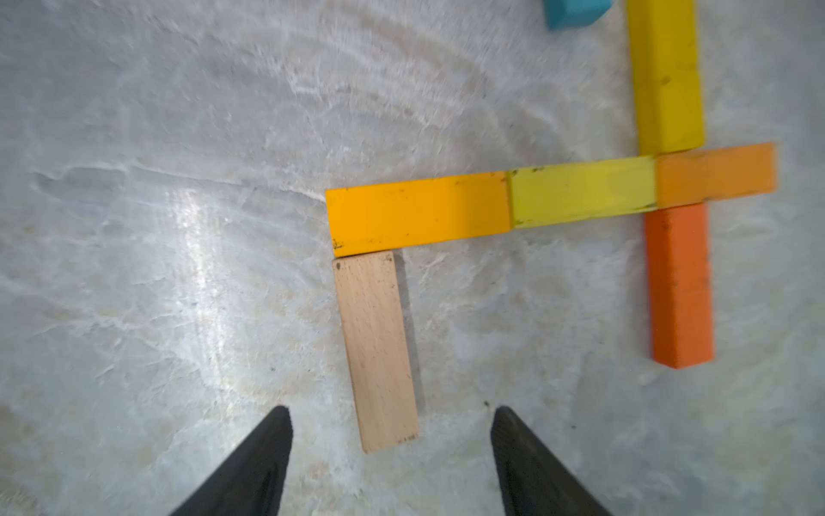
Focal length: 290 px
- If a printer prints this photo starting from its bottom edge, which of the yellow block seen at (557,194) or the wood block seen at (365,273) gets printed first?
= the wood block
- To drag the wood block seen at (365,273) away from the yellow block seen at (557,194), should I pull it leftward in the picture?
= yes
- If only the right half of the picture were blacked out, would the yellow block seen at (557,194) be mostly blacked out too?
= yes
